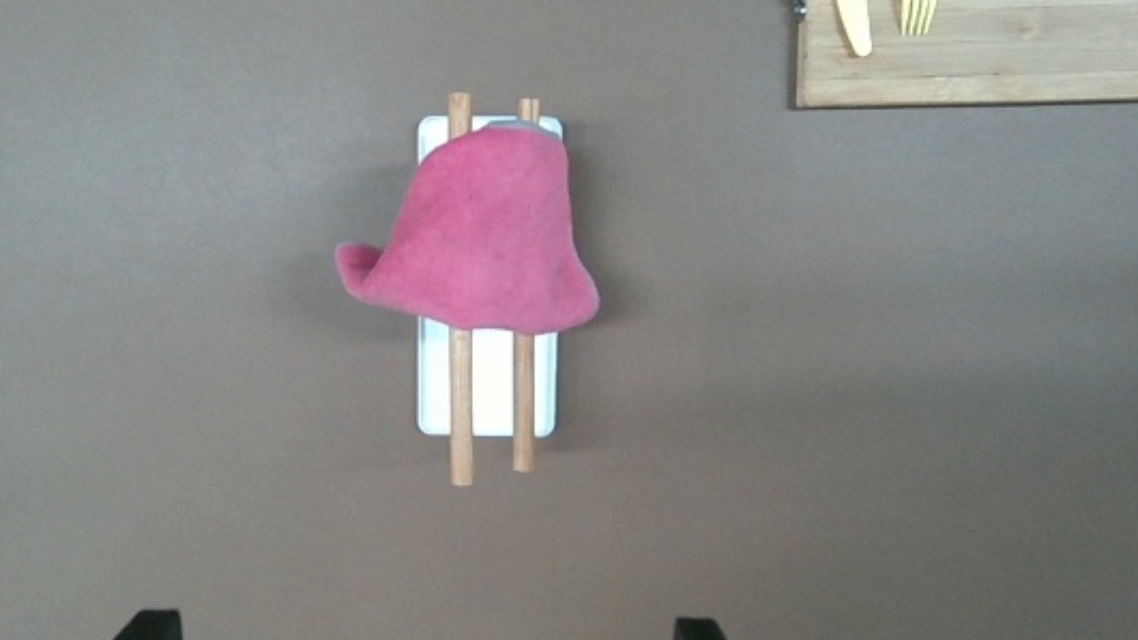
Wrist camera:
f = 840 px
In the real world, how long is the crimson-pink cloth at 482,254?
15.5cm
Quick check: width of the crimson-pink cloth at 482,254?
10.9cm
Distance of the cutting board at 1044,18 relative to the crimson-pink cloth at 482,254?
45.2cm
